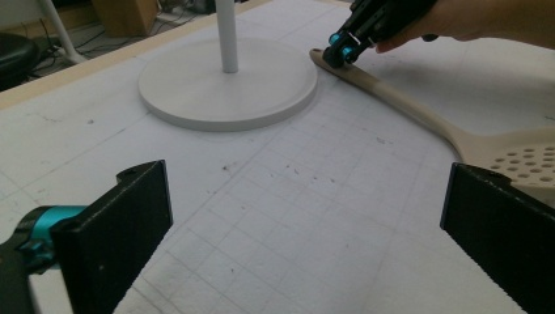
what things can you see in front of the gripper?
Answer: there's a beige utensil with holes in it, a round white base with a pole, a hand holding a black and teal device, and a brown box and cables in the background.
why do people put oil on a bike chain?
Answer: oil cuts friction and wear and helps keep the chain from rusting.
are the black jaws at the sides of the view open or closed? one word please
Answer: open
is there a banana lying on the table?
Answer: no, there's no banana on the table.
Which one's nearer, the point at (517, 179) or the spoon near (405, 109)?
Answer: point at (517, 179)
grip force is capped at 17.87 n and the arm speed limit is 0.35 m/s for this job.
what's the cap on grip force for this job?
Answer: the grip force is capped at 17.87 n.
